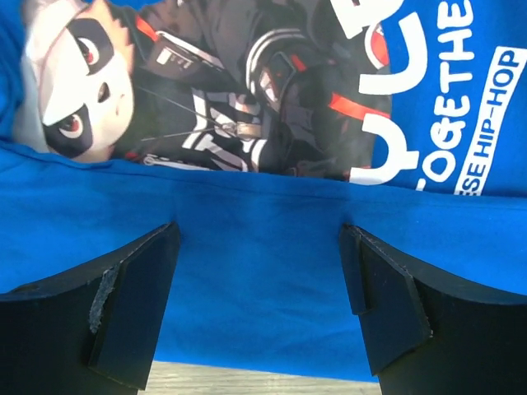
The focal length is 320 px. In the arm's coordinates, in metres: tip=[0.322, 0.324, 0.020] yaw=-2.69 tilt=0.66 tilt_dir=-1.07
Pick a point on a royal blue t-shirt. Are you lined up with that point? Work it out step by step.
Royal blue t-shirt: pixel (258, 302)
Spot straight below the gripper: (258, 235)
Offset right in the image ≈ 0.000 m
Offset up in the image ≈ -0.032 m
Image right, in the arm's axes = (cos(yaw), sin(yaw)) = (cos(-2.69), sin(-2.69)) = (-0.900, -0.436)
Image up, in the arm's axes = (-sin(yaw), cos(yaw)) = (0.436, -0.900)
Move = offset right × image right + offset up × image up = 0.000 × (-0.900, -0.436) + (-0.032) × (0.436, -0.900) = (-0.014, 0.029) m
Goal = tip + move = (0.322, 0.324) + (-0.014, 0.029) = (0.308, 0.353) m
Length of the move = √((-0.014)² + 0.029²) = 0.032 m
Lined up (within 0.02 m)? 0.032 ≥ 0.02, so no
